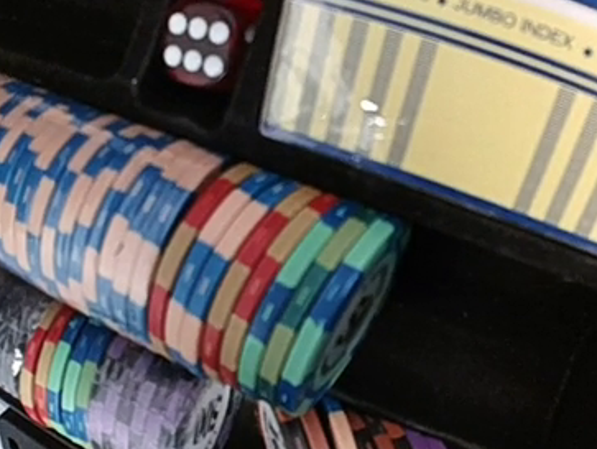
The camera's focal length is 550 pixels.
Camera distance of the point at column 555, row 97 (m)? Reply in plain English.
Estimated at 0.068 m.
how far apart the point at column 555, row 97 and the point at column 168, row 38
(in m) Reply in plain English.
Close to 0.066 m.
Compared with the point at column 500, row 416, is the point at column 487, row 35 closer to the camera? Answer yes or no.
yes
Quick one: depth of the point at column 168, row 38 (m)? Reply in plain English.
Looks like 0.094 m.
